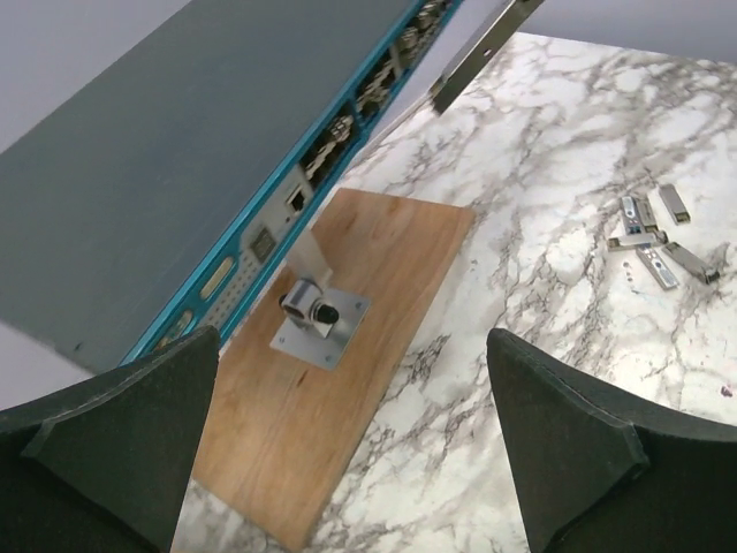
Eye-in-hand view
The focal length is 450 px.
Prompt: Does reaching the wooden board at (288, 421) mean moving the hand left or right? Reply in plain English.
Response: Left!

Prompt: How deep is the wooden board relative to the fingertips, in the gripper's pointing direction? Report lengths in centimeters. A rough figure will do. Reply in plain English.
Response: Approximately 12 centimetres.

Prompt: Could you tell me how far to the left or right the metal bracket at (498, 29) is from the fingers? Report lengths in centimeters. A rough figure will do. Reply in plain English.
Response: I'd say 5 centimetres right.

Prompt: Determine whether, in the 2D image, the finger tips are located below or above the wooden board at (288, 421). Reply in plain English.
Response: In the 2D image, the finger tips are above the wooden board at (288, 421).

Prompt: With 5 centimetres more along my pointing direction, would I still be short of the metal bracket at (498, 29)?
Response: yes

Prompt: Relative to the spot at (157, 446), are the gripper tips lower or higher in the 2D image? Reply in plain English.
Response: The gripper tips are higher in the 2D image.

